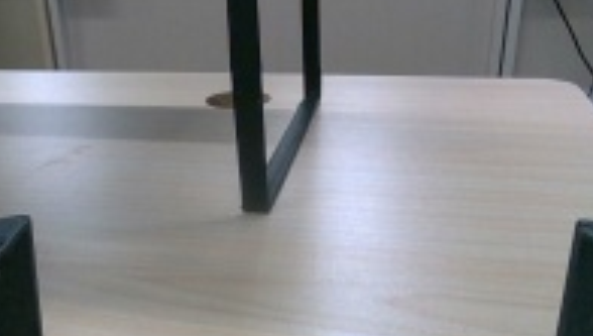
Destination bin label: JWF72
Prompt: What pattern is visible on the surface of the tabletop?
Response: The tabletop shows a pale wood-grain pattern.

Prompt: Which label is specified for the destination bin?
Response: The destination bin label is JWF72.

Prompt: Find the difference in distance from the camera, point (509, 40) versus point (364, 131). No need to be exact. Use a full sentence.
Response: Point (509, 40) is farther from the camera than point (364, 131) by 101 cm.

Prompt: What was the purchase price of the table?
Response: Cannot be determined from the photo.

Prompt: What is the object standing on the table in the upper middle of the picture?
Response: It is a dark, angular frame with two uprights joined by a bar along the bottom.

